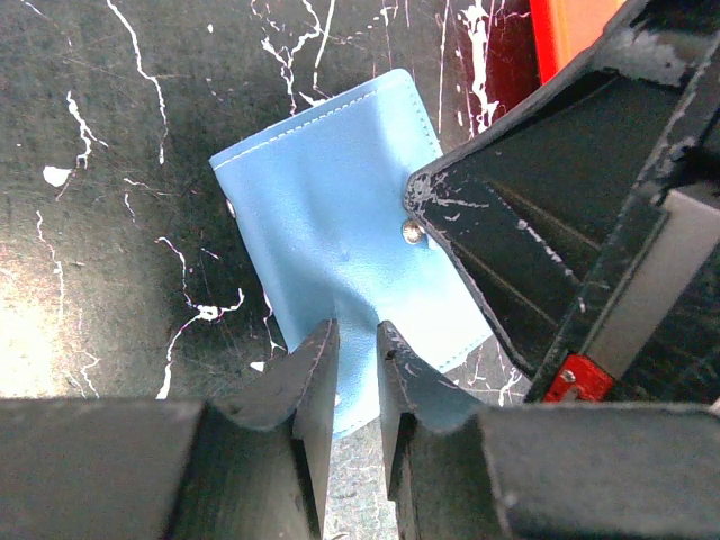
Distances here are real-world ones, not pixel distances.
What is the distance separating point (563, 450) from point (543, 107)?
7.7cm

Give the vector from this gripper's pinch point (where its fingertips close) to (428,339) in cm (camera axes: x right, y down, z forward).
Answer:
(2.6, 0.4, 1.1)

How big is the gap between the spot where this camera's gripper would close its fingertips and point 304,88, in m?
0.085

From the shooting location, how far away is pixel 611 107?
80 mm

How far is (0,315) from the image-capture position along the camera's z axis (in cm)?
11.9

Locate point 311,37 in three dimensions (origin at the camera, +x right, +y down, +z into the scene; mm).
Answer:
(-17, -81, 149)

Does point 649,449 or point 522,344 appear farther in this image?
point 522,344

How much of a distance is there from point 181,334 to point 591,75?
5.08 inches

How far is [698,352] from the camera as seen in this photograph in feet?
0.180

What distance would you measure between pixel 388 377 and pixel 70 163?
10.7 centimetres

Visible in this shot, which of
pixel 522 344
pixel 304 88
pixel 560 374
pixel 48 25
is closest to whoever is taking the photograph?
pixel 560 374

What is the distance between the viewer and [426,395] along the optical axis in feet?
0.276

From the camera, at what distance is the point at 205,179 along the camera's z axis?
0.139 meters

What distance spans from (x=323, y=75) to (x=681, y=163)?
0.397ft

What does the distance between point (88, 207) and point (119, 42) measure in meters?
0.049

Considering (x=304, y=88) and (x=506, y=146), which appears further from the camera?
(x=304, y=88)

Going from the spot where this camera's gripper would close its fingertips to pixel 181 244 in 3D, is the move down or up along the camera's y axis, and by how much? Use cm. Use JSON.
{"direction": "up", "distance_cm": 2.9}

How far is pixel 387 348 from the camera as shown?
0.389 feet

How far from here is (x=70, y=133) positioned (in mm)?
122

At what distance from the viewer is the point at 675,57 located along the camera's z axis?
0.212 ft

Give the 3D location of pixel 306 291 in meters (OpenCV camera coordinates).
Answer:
(-0.018, 0.006, 0.142)

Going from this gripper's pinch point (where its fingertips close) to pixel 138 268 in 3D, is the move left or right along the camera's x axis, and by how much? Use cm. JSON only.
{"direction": "left", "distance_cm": 6.6}

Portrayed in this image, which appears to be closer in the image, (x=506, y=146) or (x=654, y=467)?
(x=654, y=467)

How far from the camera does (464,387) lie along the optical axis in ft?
0.633

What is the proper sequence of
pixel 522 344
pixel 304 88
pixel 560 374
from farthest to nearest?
pixel 304 88 → pixel 522 344 → pixel 560 374

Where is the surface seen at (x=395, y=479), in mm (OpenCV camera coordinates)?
(7, 42, 88)

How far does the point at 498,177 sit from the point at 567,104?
0.079 feet
